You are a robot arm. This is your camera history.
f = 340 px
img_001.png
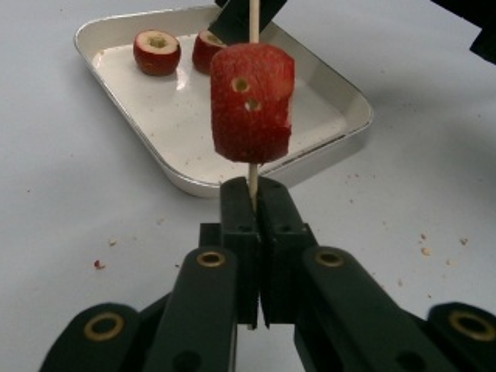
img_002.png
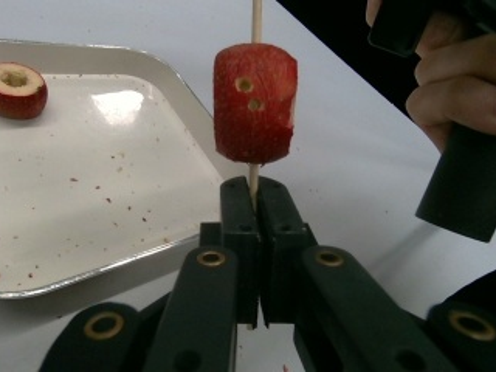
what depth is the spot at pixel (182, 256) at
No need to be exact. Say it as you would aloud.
sixteen centimetres

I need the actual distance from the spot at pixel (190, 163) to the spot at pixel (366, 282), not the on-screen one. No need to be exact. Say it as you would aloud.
fifteen centimetres

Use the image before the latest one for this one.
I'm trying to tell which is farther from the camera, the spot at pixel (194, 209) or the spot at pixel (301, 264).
the spot at pixel (194, 209)

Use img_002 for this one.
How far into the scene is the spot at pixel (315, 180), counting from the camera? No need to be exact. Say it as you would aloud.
twenty-six centimetres

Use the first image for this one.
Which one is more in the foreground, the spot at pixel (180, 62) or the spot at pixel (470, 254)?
the spot at pixel (470, 254)

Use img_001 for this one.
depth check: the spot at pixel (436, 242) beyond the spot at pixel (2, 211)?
yes

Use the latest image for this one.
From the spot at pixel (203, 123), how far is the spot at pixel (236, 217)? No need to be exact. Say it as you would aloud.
fifteen centimetres

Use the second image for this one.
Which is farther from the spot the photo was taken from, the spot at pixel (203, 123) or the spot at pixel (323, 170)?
the spot at pixel (323, 170)

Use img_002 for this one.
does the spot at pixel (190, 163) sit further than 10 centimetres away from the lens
yes

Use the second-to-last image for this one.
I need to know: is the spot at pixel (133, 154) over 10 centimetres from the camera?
yes

